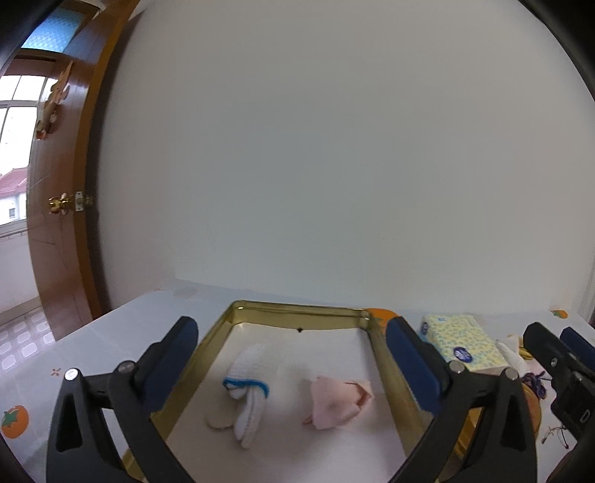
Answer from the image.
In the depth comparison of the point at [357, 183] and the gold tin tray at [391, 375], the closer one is the gold tin tray at [391, 375].
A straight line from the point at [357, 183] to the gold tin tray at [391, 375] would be 0.293 m long.
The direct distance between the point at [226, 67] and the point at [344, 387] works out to 0.564 m.
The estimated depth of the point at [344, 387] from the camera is 0.166 m.
